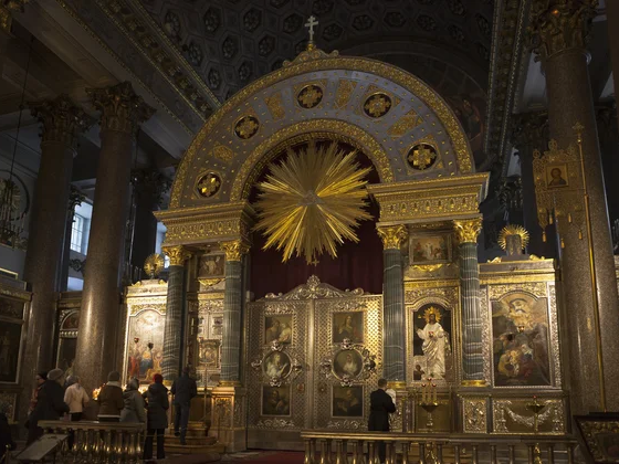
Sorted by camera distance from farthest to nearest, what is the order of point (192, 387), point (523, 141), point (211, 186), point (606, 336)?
point (523, 141) → point (211, 186) → point (192, 387) → point (606, 336)

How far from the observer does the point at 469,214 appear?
11729mm

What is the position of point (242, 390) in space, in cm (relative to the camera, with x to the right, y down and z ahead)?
(-130, 308, 1260)

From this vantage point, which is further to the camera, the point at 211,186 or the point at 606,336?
the point at 211,186

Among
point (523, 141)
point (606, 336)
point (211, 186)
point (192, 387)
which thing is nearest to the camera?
point (606, 336)

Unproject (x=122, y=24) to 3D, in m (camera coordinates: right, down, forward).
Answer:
(-4.30, -4.76, 14.94)

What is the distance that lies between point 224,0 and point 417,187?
9.27 meters

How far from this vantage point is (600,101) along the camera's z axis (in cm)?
1611

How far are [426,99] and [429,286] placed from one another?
11.9ft

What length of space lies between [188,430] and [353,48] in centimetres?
1406

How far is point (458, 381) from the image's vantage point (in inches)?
455

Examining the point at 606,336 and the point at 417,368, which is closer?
the point at 606,336

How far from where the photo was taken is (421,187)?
12120mm

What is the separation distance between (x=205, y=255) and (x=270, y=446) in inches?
165

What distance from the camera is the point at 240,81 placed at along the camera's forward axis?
65.5 ft

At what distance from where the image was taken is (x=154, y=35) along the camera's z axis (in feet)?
51.8

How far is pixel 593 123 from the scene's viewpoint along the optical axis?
1078 centimetres

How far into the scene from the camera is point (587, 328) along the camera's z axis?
9.93 meters

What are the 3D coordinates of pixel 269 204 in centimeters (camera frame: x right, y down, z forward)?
(-84, -56, 1354)

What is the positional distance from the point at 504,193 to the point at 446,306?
10460 mm

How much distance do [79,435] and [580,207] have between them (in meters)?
7.32

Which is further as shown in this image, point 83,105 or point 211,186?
point 83,105

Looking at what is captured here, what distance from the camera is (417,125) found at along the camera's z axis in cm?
1266
